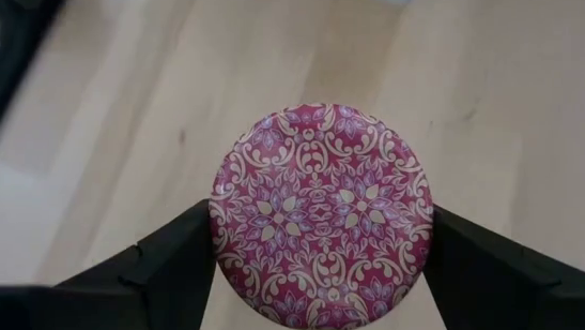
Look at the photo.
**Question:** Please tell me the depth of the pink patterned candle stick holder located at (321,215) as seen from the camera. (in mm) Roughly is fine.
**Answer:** 93

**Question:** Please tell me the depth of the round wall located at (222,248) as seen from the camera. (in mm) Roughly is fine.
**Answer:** 92

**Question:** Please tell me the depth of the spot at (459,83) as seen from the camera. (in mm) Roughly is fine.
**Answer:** 219

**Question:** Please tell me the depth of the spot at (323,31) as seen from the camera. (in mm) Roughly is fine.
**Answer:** 229

